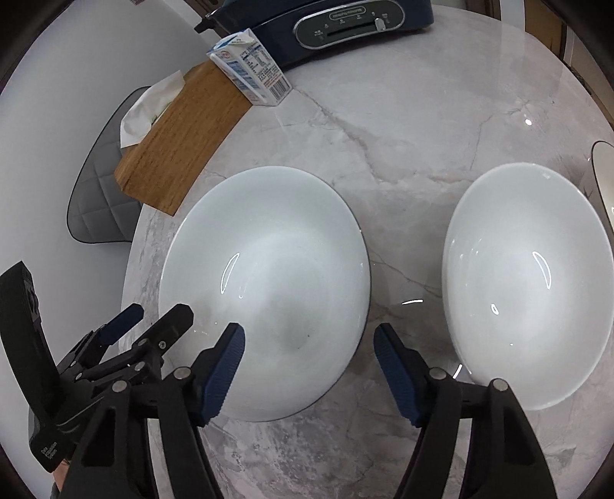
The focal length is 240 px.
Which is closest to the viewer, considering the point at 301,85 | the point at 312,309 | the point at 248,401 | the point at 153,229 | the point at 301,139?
the point at 248,401

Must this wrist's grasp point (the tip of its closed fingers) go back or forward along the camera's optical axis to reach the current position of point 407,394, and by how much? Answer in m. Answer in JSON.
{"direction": "back", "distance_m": 0.059}

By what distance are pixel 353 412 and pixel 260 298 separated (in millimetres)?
116

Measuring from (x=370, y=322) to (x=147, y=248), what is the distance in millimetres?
338

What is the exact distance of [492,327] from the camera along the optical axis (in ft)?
0.40

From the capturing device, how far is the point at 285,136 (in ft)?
0.77

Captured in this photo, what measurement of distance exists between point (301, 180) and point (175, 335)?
0.14m

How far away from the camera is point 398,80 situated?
193mm

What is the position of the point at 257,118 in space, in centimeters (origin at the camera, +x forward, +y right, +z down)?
(26.7, -6.7, -20.0)

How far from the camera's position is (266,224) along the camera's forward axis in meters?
0.19

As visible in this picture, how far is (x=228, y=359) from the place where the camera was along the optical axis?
95mm

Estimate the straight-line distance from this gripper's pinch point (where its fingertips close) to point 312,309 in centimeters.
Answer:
4.3

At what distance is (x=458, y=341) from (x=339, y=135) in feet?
0.67

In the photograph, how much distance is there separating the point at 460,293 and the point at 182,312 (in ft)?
0.58

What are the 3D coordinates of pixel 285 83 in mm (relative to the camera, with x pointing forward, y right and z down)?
(241, -29, -241)

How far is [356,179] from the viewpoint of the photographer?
7.36 inches

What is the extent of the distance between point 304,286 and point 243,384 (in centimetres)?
8.8

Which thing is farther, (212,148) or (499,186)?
(212,148)

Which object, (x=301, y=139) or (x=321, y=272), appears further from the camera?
(x=301, y=139)

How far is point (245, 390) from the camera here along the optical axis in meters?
0.15

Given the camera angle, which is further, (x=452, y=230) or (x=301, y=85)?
(x=301, y=85)

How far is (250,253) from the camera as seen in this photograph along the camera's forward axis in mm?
199

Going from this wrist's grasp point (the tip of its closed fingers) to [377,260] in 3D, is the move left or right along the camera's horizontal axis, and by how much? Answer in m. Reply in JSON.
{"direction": "right", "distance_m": 0.050}

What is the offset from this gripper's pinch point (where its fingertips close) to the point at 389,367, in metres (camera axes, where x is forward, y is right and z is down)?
(-0.039, 0.034, 0.007)

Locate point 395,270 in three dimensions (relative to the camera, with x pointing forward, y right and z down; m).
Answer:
(0.159, 0.062, 0.003)

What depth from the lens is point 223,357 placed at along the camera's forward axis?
0.09 metres

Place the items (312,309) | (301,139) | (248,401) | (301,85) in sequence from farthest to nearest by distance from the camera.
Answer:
(301,85) → (301,139) → (312,309) → (248,401)
